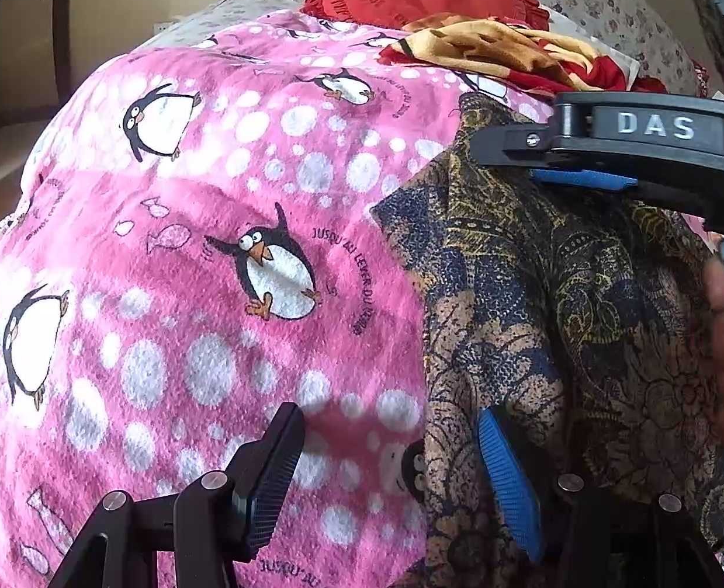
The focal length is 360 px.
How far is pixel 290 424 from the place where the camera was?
102 mm

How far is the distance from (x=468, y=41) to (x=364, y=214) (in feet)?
0.598

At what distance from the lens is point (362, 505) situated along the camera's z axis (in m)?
0.115

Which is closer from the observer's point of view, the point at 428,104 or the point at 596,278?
the point at 596,278

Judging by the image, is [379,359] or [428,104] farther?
[428,104]

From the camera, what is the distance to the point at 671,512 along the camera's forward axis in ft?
0.151

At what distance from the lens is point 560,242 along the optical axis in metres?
0.161

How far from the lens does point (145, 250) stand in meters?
0.128

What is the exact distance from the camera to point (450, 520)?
96 mm

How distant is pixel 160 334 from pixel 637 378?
9.07 inches

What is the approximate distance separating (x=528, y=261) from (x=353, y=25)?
495mm

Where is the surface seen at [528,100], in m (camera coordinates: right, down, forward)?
(0.131, -0.162, 0.241)

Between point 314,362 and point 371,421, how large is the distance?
3.1cm

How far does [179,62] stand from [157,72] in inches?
0.64

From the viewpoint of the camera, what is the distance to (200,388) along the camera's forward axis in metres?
0.112

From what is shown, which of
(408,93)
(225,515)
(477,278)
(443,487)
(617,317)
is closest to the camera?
(225,515)

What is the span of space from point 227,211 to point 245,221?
10 millimetres

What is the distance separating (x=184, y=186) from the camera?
0.158m

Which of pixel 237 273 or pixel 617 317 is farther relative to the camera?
pixel 617 317

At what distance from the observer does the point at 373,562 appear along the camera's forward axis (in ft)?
0.344

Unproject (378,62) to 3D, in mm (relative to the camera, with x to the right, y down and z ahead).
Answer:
(9, -183, 242)

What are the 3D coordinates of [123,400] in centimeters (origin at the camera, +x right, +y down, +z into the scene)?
(-8.2, 3.3, 9.8)

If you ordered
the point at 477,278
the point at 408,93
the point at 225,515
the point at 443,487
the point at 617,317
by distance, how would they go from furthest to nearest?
the point at 408,93 → the point at 617,317 → the point at 477,278 → the point at 443,487 → the point at 225,515
